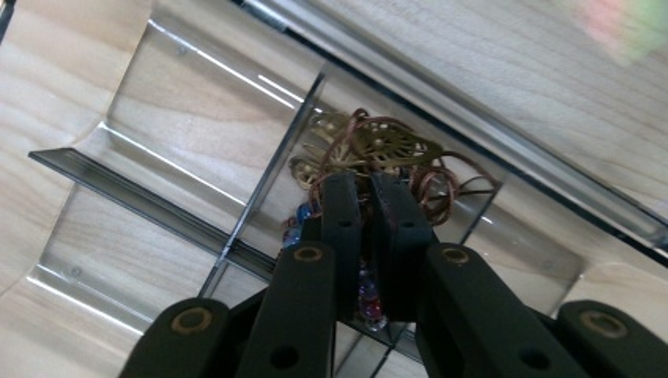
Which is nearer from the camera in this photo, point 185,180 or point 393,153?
point 393,153

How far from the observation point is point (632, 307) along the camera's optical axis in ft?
0.436

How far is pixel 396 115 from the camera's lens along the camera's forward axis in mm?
107

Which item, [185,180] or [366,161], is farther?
[185,180]

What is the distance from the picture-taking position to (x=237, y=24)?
0.370 ft

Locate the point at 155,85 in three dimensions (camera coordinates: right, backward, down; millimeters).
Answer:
(-61, -116, -35)

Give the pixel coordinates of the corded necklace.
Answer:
[378,155]

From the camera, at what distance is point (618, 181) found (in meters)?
0.126

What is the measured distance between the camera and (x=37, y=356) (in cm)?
13.3

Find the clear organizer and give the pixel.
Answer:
(196, 95)

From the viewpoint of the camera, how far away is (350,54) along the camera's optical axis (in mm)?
115

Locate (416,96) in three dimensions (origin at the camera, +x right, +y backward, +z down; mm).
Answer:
(29, -118, -32)

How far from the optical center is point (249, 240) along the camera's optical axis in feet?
0.413

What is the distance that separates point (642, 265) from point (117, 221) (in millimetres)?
197

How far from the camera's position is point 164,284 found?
12.8 cm

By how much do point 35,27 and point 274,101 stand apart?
0.269 ft

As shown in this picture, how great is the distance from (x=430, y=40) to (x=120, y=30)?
0.104 metres

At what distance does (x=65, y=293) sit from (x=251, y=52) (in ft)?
0.375
